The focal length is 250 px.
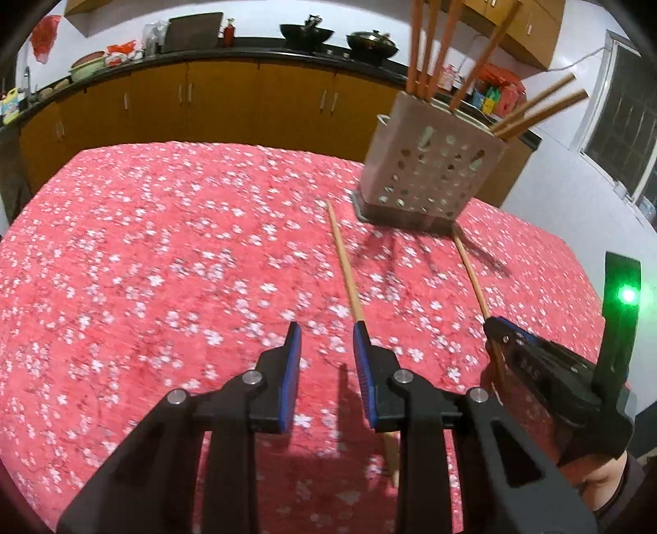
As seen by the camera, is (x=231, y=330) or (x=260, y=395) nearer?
(x=260, y=395)

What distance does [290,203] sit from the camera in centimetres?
26.1

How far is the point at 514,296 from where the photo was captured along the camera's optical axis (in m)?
0.253

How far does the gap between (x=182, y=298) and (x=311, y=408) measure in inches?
4.58

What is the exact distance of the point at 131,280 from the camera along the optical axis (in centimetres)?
15.7

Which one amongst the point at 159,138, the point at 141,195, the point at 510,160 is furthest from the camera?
the point at 510,160

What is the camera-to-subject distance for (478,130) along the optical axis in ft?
0.593

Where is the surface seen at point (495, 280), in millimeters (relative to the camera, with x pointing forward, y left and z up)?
(263, -209, -15)

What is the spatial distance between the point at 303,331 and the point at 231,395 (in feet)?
0.340

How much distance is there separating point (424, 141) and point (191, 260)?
22.7 centimetres

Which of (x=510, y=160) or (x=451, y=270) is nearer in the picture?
(x=451, y=270)

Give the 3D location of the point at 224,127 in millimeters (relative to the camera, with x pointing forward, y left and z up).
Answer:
(1124, 552, 758)

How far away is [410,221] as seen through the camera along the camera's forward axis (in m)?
0.275

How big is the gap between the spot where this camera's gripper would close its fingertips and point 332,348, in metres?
0.041

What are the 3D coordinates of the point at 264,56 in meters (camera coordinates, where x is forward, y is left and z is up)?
(0.858, 0.302, 1.012)

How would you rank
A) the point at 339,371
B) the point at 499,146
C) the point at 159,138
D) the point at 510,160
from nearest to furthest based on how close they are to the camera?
1. the point at 339,371
2. the point at 499,146
3. the point at 159,138
4. the point at 510,160

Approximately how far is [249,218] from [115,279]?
0.140 meters

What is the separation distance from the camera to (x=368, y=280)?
214 mm

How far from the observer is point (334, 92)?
105.5 centimetres

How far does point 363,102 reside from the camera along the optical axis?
3.628 feet

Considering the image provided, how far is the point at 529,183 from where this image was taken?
1.369 m

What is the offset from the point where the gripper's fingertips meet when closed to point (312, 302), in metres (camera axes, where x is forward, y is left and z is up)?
(0.057, 0.011, 0.010)

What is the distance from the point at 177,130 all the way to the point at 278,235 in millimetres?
1369

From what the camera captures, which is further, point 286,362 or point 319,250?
point 319,250

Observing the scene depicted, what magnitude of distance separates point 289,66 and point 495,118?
148.4 cm

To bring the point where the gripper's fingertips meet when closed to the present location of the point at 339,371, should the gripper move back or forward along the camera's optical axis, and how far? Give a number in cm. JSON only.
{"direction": "forward", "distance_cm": 2.5}

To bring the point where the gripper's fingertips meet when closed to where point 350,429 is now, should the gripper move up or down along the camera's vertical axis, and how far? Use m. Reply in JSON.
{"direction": "down", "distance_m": 0.064}
